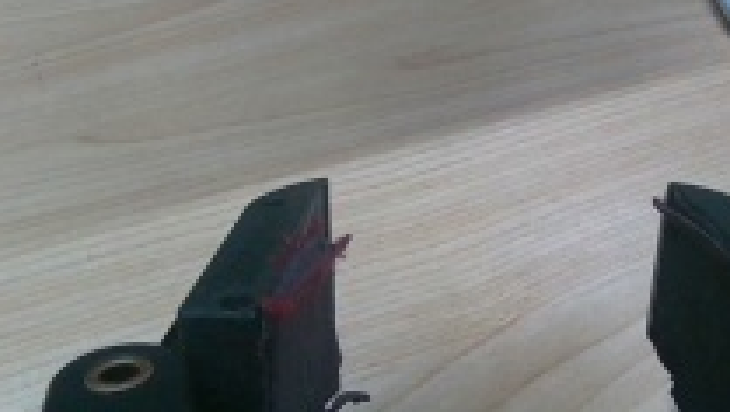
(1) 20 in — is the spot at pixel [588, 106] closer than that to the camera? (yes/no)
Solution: yes
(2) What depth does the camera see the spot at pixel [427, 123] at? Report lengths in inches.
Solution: 8.3 in from the camera.
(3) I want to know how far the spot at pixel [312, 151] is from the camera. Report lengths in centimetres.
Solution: About 20.4 cm from the camera.
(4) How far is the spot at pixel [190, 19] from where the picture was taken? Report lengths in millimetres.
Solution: Looks like 242 mm.
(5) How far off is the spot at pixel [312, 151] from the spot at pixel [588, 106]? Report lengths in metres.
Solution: Looks like 0.081 m.
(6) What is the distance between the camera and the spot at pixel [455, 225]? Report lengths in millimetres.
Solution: Roughly 187 mm from the viewpoint.
